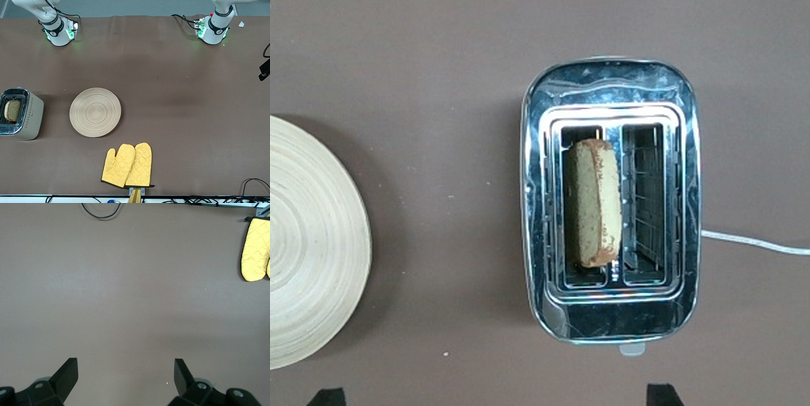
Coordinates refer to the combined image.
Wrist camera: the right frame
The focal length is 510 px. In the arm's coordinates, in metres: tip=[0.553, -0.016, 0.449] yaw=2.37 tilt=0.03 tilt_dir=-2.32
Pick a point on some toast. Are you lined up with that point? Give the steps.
Toast: pixel (594, 201)
Where the gripper would land: (519, 228)
Offset right in the image ~ 0.065 m
Offset up in the image ~ 0.045 m
Image right, in the arm's axes = (cos(yaw), sin(yaw)) = (cos(2.37), sin(2.37)) = (-0.717, 0.697)
Image up, in the arm's axes = (-sin(yaw), cos(yaw)) = (-0.697, -0.717)
Move = offset right * image right + offset up * image up = 0.065 * (-0.717, 0.697) + 0.045 * (-0.697, -0.717) = (-0.078, 0.013) m
Target = tip + move = (0.553, -0.016) + (-0.078, 0.013) = (0.475, -0.003) m
Distance to move = sqrt((-0.078)**2 + 0.013**2) = 0.079 m
Lined up (within 0.02 m)? 0.079 >= 0.02, so no
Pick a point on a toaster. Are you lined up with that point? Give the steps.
Toaster: pixel (610, 310)
Where the gripper would land: (519, 228)
Offset right in the image ~ 0.081 m
Offset up in the image ~ -0.052 m
Image right, in the arm's axes = (cos(yaw), sin(yaw)) = (cos(2.37), sin(2.37)) = (-0.717, 0.697)
Image up, in the arm's axes = (-sin(yaw), cos(yaw)) = (-0.697, -0.717)
Move = offset right * image right + offset up * image up = 0.081 * (-0.717, 0.697) + (-0.052) * (-0.697, -0.717) = (-0.022, 0.094) m
Target = tip + move = (0.553, -0.016) + (-0.022, 0.094) = (0.531, 0.078) m
Distance to move = sqrt((-0.022)**2 + 0.094**2) = 0.097 m
Lined up (within 0.02 m)? 0.097 >= 0.02, so no
